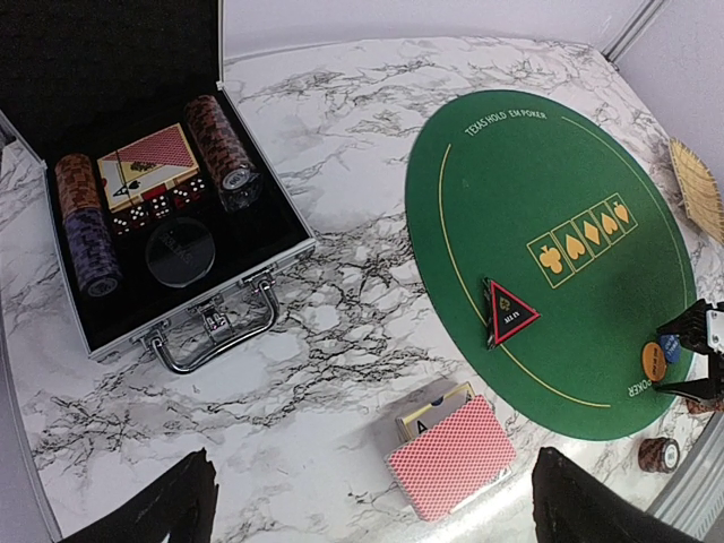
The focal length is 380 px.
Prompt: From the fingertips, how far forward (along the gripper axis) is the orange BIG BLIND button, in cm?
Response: approximately 23.3 centimeters

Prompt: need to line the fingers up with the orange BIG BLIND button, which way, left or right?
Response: right

